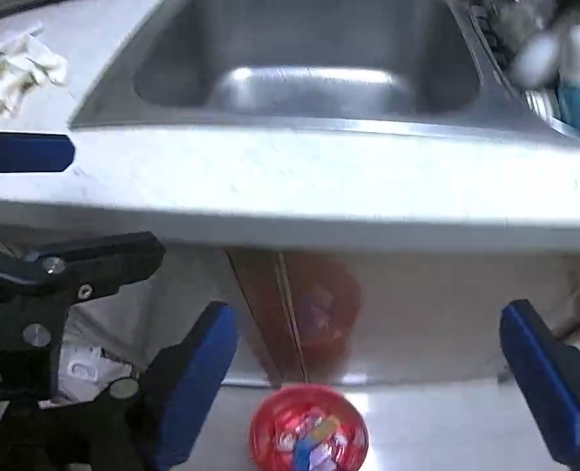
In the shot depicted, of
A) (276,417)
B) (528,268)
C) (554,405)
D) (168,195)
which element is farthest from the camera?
(276,417)

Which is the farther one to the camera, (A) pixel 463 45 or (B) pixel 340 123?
(A) pixel 463 45

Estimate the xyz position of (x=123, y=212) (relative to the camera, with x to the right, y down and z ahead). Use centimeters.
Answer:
(-13.0, -1.5, 29.1)

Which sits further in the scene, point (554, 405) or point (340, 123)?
point (340, 123)

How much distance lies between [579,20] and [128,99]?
46.1 centimetres

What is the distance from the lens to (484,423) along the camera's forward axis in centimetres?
77.5

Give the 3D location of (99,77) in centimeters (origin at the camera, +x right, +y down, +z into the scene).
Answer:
(-21.8, -16.4, 38.0)

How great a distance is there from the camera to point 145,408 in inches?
3.09

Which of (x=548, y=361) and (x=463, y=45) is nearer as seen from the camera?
(x=548, y=361)

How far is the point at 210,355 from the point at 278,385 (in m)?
0.855

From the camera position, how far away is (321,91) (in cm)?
60.8

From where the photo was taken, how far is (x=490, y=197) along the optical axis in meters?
0.267

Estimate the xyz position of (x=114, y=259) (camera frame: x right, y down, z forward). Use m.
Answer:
(-0.055, 0.008, 0.116)

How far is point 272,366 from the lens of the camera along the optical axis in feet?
2.465

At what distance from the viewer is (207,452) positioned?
812mm

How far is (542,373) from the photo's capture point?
0.253 feet

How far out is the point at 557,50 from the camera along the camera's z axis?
12.49 inches

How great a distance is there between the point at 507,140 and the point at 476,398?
29.13 inches

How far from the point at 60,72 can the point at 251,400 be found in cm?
76.0

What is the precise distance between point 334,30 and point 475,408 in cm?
85.0

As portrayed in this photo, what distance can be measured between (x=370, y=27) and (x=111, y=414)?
0.622 m

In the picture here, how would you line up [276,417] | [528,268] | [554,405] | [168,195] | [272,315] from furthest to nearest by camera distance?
[276,417], [272,315], [528,268], [168,195], [554,405]

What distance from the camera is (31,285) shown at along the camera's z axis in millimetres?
88
